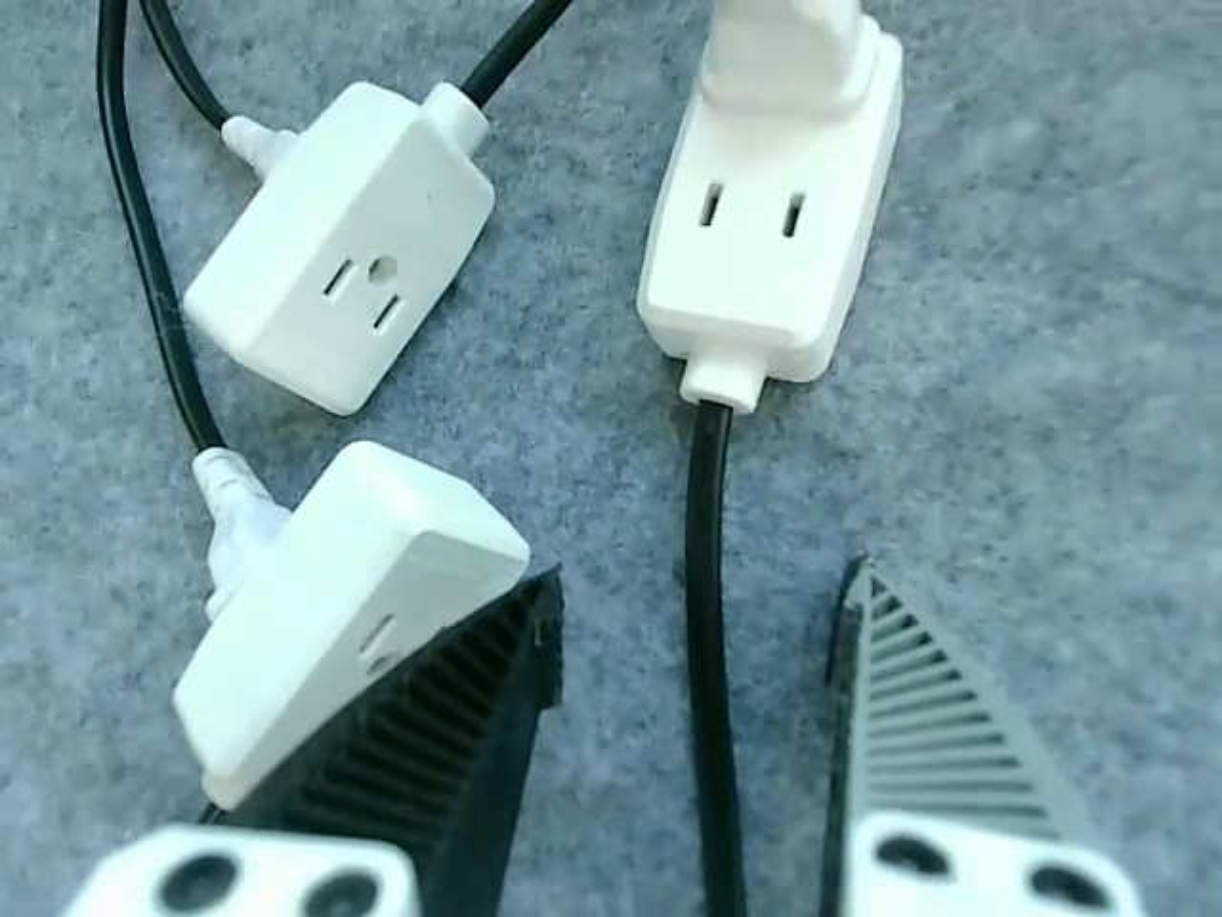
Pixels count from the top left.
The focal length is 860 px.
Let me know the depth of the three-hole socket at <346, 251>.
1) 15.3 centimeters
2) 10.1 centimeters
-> 1) 15.3 centimeters
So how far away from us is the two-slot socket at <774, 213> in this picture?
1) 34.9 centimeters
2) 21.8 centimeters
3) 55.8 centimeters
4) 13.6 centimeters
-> 4) 13.6 centimeters
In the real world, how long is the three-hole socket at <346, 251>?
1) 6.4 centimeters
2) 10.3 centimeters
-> 1) 6.4 centimeters
